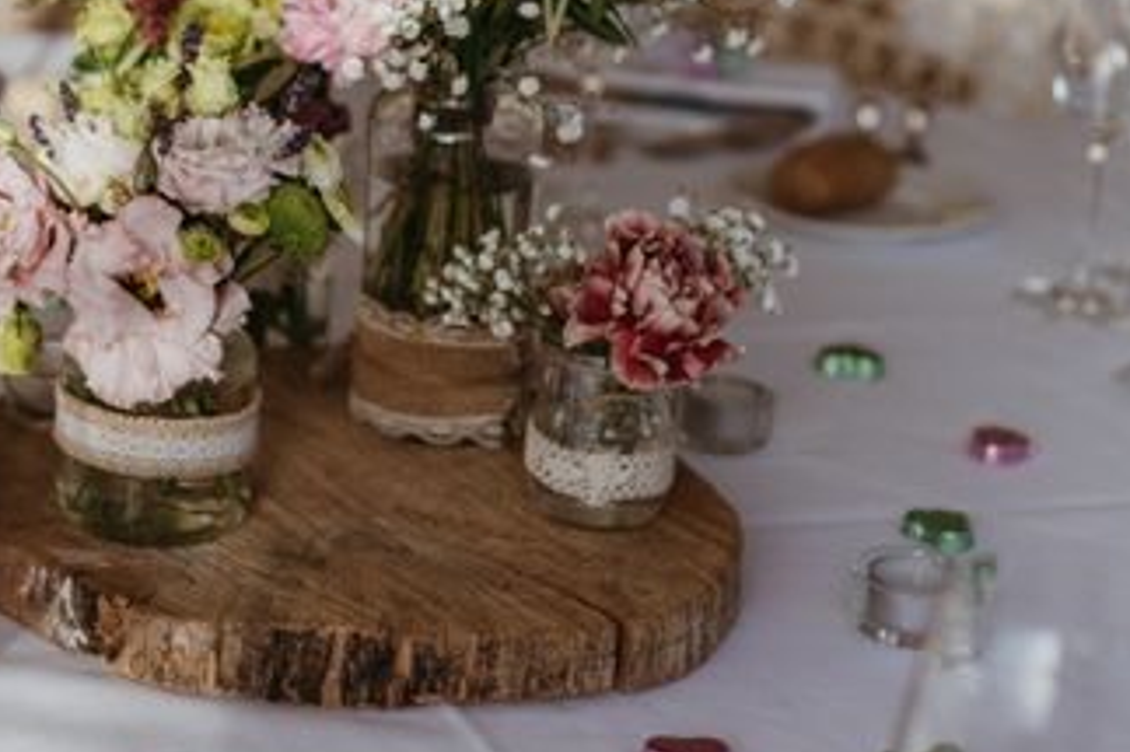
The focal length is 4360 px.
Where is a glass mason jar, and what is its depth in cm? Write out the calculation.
Pixel: (162, 456)
Opposite edges: (57, 494), (257, 421)
Apparent size = √((257 − 57)² + (494 − 421)²) = 213 px
Real size ≈ 8.5 cm
Distance from the camera = focal length × real size / apparent size = 4360 × 8.5 / 213 = 174.0 cm
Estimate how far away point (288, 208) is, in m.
1.726
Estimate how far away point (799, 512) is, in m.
1.862
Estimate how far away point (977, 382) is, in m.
2.014
